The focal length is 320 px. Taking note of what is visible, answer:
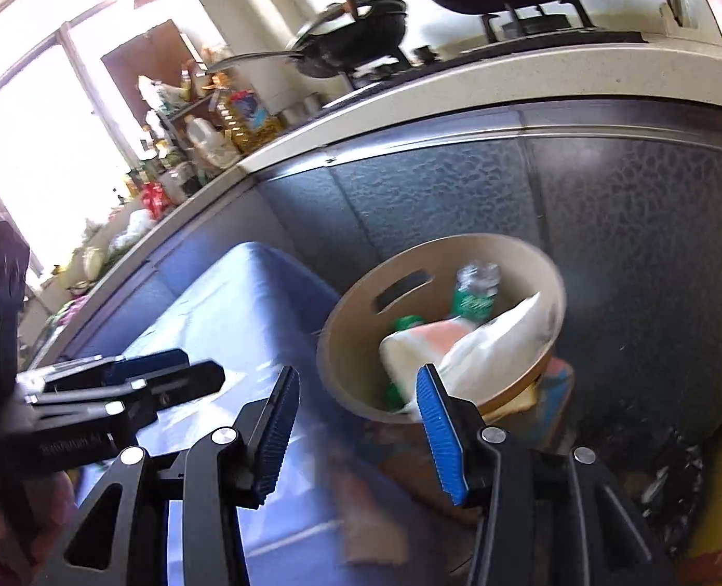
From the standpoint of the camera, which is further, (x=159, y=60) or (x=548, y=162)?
(x=159, y=60)

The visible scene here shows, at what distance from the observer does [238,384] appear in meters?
0.241

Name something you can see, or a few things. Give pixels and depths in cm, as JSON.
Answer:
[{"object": "bin", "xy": [352, 321], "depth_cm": 32.8}]

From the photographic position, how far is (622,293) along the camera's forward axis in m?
0.287

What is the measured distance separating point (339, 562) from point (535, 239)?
14.88 inches

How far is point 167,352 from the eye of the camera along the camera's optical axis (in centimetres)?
17.6

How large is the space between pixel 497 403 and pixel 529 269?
0.137 metres

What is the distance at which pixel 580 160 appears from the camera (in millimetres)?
238

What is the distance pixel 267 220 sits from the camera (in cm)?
89.1

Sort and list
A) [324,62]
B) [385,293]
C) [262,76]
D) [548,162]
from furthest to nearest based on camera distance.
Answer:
[262,76], [324,62], [385,293], [548,162]

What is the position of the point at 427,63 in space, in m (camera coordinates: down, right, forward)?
(-0.345, 0.101, 0.384)

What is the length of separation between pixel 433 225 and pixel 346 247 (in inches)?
11.85

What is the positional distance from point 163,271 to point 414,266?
69.9cm

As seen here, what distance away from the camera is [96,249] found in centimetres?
90.9

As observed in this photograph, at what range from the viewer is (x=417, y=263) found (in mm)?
348

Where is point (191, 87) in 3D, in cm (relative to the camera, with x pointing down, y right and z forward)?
(-80.5, -65.2, 92.7)

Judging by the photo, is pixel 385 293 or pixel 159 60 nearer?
pixel 385 293

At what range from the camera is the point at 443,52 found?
679 millimetres
